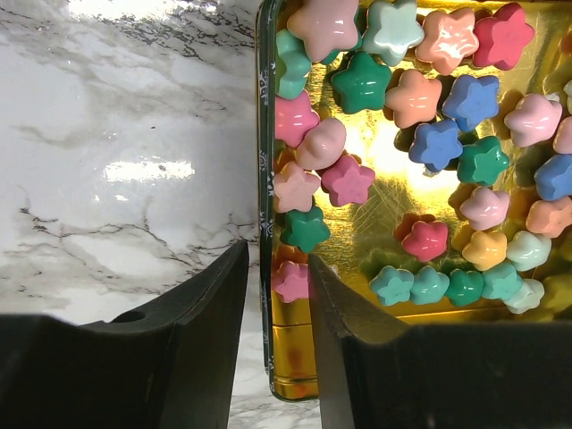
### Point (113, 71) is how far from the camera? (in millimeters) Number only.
139

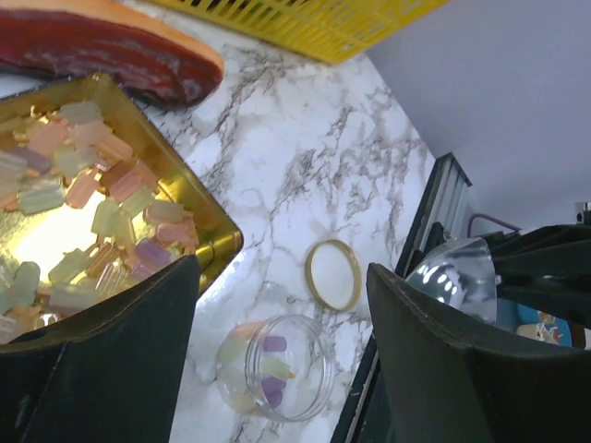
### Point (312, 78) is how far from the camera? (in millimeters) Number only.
519

